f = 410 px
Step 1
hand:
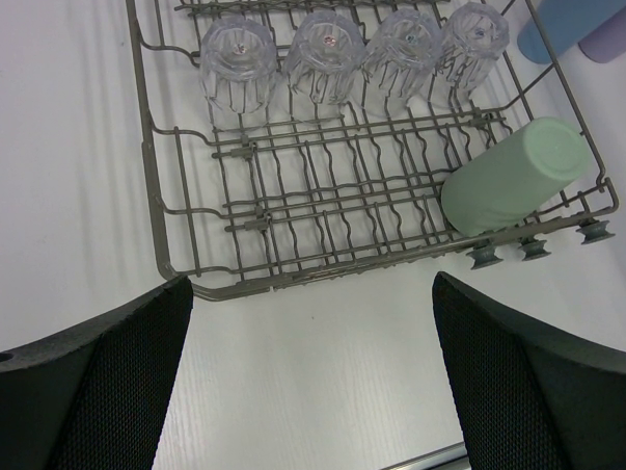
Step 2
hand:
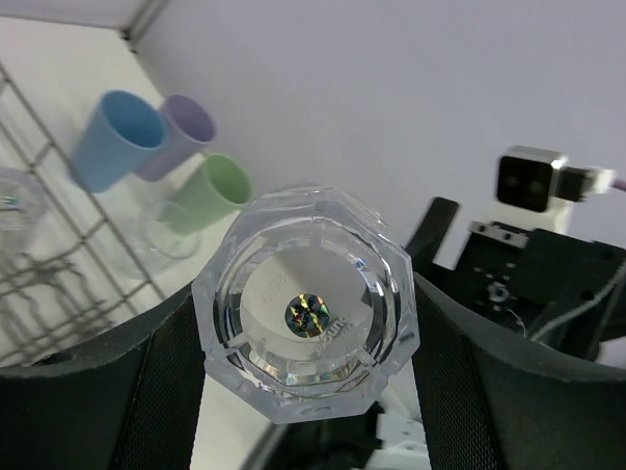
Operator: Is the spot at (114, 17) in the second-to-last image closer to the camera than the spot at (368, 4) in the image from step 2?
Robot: Yes
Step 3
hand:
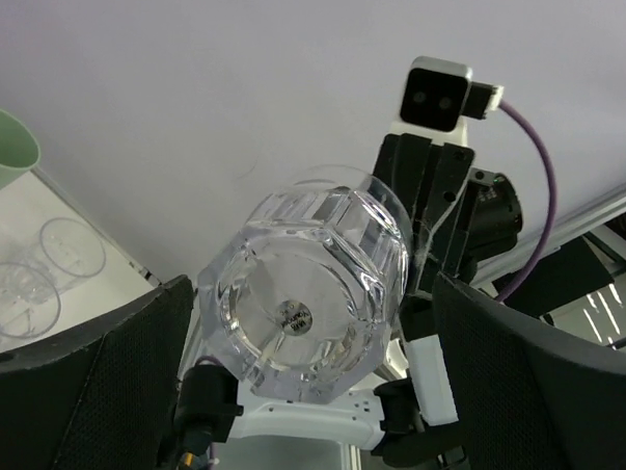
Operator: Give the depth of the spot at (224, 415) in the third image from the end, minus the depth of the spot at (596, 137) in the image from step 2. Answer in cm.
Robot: -21.1 centimeters
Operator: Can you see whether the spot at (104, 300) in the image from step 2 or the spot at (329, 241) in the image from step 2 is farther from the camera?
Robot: The spot at (104, 300) in the image from step 2
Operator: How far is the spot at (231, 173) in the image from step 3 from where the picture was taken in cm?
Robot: 68.3 centimeters
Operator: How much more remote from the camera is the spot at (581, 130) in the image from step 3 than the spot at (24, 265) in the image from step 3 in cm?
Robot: 12.9 centimeters
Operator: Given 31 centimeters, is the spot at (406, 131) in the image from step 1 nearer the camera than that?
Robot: No
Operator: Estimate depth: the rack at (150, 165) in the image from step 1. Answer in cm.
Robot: 33.4 centimeters
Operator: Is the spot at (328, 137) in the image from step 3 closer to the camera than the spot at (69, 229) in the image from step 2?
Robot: No
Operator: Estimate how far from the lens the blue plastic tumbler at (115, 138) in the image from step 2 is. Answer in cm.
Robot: 46.6 centimeters
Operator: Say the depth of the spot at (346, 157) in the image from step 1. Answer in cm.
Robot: 45.9 centimeters
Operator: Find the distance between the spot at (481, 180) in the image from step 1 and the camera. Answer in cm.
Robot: 38.7 centimeters
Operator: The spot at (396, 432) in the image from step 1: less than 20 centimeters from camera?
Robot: No
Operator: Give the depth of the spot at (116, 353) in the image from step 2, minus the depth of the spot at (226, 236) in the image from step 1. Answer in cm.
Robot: -33.0 centimeters
